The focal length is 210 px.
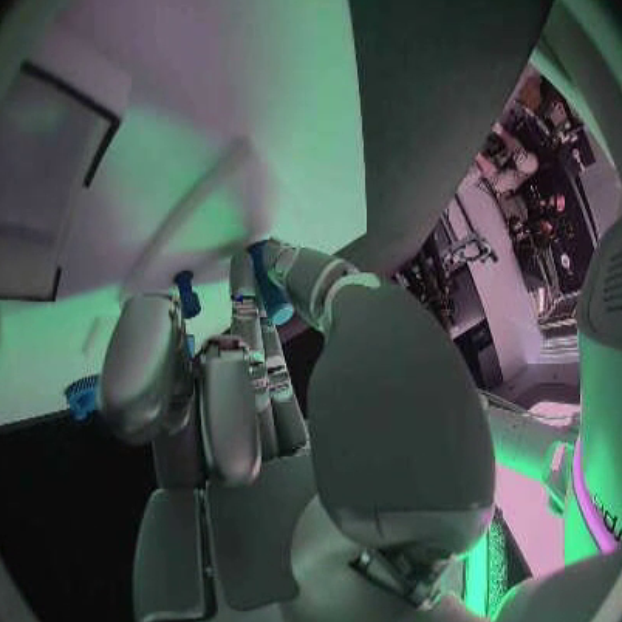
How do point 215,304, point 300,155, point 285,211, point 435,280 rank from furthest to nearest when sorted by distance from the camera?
point 435,280 > point 215,304 > point 285,211 > point 300,155

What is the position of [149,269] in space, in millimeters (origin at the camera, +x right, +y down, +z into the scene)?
(-89, -20, 94)

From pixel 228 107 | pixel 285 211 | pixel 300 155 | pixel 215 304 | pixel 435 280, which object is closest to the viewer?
pixel 228 107

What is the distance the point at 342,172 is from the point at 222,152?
7.7cm

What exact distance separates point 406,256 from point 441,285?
7.56 inches

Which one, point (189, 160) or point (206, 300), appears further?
point (206, 300)

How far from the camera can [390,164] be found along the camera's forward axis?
139mm

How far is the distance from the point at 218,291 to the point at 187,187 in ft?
0.302

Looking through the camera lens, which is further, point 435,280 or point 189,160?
point 435,280

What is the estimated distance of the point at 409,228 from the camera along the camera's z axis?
0.290m

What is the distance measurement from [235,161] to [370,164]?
0.093 metres

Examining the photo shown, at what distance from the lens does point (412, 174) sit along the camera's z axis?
0.163 meters

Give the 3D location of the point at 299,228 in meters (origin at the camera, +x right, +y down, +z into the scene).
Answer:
(-0.009, -0.049, 0.150)

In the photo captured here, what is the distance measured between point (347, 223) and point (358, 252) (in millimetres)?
99

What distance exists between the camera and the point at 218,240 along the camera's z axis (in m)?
0.112

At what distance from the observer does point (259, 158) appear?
0.084 metres

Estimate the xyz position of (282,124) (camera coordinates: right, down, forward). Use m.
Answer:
(-0.012, -0.063, 0.076)

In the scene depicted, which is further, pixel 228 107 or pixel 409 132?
pixel 409 132

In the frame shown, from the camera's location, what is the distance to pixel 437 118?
0.358 ft

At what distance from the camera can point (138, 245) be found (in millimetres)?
79

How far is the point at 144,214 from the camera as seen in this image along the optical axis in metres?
0.070

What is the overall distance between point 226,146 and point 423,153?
15.4 cm

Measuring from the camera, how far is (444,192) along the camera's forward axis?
23.0cm
